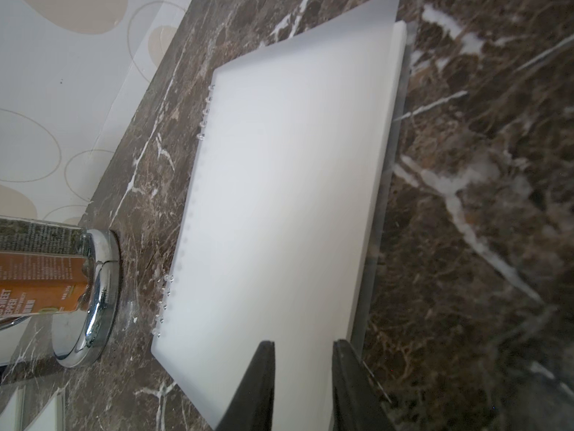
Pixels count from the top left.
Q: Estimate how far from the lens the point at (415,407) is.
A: 9.2 centimeters.
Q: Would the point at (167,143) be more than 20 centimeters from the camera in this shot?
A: Yes.
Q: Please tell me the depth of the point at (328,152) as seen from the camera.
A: 13.8 centimeters.
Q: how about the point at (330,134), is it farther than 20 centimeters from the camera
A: No.
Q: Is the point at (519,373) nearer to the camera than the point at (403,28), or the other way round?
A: The point at (519,373).
